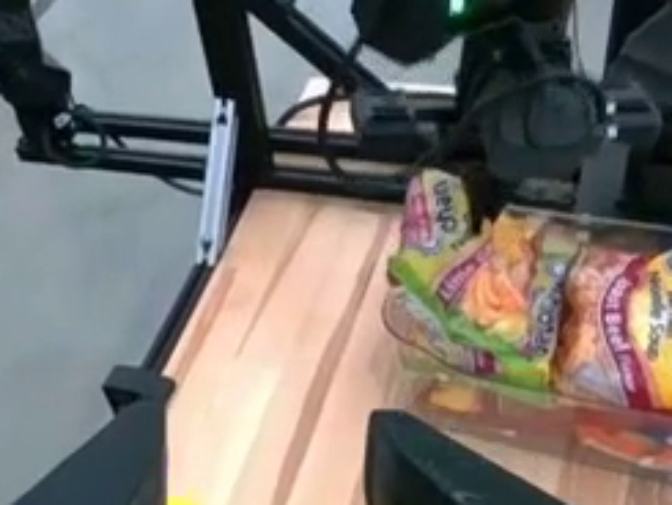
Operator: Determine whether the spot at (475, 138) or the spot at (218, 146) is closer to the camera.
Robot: the spot at (475, 138)
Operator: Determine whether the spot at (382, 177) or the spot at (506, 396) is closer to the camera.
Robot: the spot at (506, 396)
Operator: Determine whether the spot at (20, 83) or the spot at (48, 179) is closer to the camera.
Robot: the spot at (20, 83)
